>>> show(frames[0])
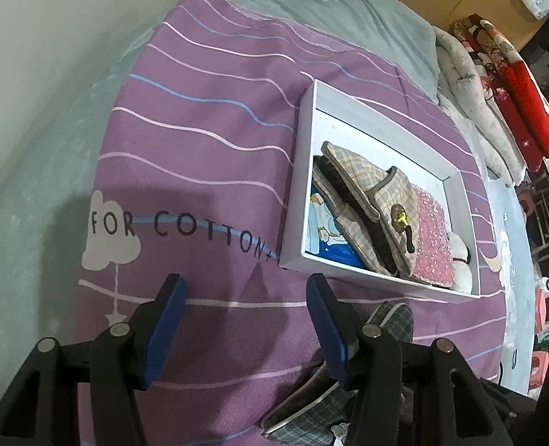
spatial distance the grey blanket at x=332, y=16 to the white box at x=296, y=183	484 millimetres
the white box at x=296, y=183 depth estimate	207 millimetres
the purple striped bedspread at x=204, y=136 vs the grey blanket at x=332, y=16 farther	the grey blanket
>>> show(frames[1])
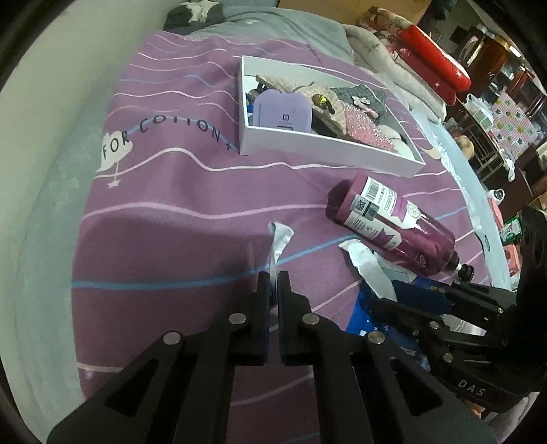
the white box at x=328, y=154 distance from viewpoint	212 millimetres
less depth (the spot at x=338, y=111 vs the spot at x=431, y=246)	the spot at x=431, y=246
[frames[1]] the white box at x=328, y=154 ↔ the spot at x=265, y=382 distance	215 millimetres
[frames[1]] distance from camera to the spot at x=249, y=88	261 millimetres
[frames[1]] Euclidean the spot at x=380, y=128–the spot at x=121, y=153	327 millimetres
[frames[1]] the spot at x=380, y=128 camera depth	261 millimetres
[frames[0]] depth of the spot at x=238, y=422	125 millimetres
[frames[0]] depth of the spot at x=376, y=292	218 millimetres
